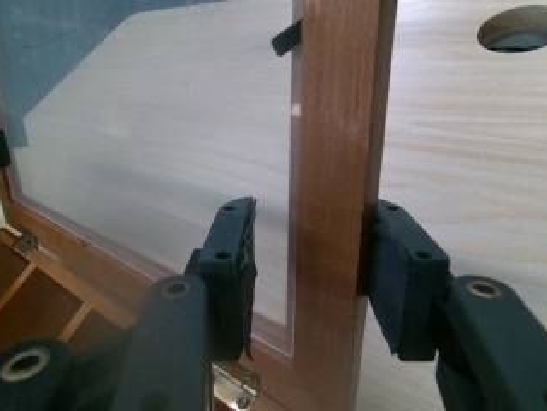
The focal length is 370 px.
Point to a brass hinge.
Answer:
[233,387]

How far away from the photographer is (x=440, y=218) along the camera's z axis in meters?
0.189

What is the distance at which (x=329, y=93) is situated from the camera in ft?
0.266

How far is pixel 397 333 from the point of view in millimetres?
76

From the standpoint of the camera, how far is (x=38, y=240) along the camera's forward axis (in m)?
0.225

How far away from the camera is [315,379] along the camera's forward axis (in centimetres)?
9.9

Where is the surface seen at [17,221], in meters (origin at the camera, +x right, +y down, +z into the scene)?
(-0.164, 0.010, 0.238)

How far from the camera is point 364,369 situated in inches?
6.41

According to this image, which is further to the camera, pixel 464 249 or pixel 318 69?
pixel 464 249

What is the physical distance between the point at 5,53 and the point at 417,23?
0.282 m

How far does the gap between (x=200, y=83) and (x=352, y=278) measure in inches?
3.30

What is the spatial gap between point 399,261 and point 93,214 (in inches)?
6.72

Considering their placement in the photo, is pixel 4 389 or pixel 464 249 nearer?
pixel 4 389

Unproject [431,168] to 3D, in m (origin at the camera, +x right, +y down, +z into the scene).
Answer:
(0.089, -0.021, 0.208)

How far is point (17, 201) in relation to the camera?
0.782 ft

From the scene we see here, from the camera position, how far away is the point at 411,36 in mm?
282

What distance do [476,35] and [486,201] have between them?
0.460ft
